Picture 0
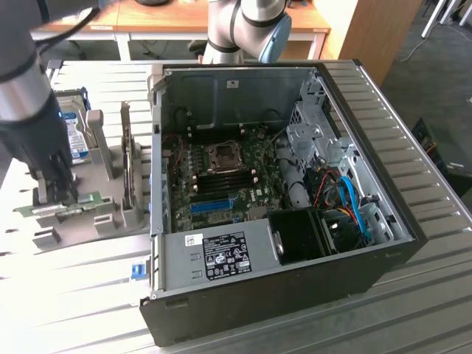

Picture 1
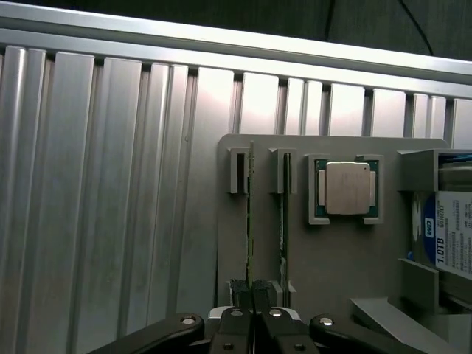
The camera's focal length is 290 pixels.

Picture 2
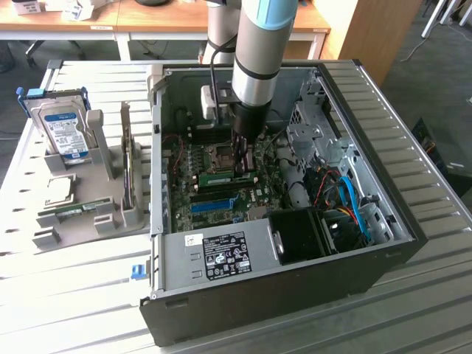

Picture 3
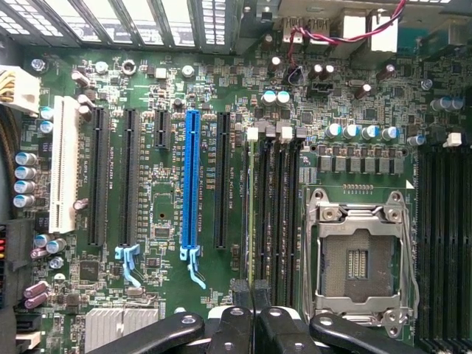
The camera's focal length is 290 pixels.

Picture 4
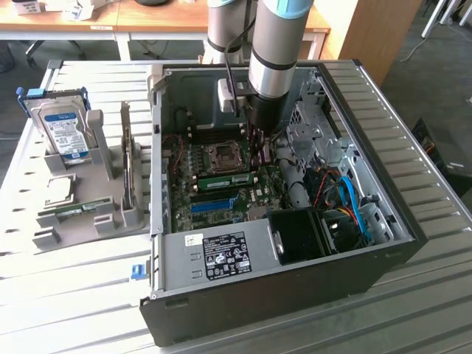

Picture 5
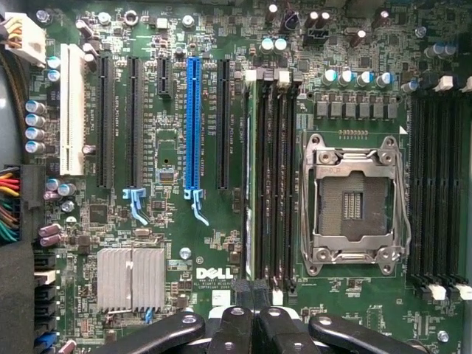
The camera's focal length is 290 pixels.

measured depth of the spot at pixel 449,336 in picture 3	0.202 meters.
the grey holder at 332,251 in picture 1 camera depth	0.245 meters.
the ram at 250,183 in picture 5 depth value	0.189 meters.
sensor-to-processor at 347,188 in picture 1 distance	0.234 meters.
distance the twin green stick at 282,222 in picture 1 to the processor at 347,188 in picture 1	0.059 meters.
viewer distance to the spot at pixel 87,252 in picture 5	0.205 meters.
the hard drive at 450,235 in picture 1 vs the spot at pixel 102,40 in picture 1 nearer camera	The hard drive at 450,235 in picture 1.
